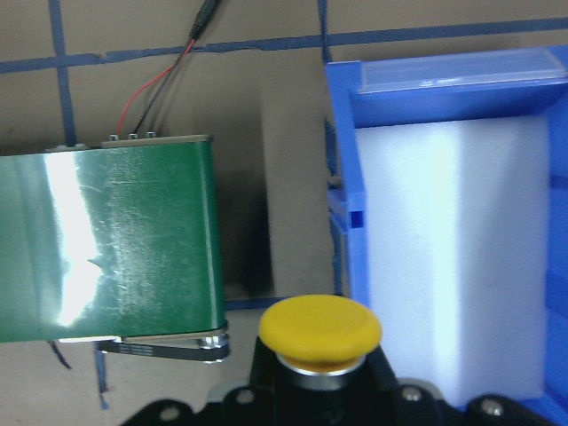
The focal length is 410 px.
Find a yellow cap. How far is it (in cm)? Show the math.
Location: (320, 332)
Edges: (259, 333), (381, 333)
Size in pixels = 381 - 259 = 122 px
Physical size ≈ 4.2 cm
Distance from the camera = focal length × physical size / size in pixels = 410 × 4.2 / 122 = 14.1 cm
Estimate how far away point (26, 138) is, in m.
0.381
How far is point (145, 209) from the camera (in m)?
0.319
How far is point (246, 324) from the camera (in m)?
0.408
